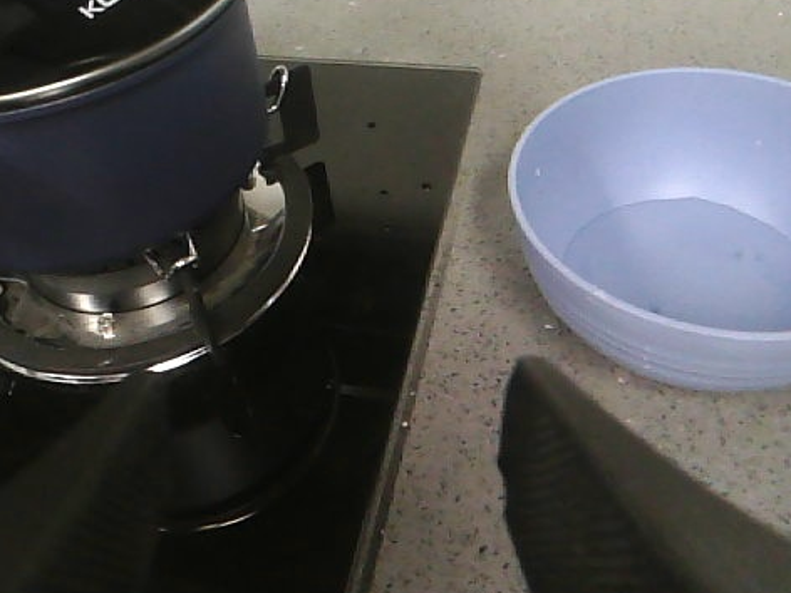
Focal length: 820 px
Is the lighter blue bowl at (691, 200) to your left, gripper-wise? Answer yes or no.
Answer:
no
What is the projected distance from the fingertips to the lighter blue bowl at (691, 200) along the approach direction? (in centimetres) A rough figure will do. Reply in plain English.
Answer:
Approx. 25cm.
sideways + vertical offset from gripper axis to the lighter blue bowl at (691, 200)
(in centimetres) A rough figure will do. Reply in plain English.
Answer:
Go 16cm to the right and 6cm down.
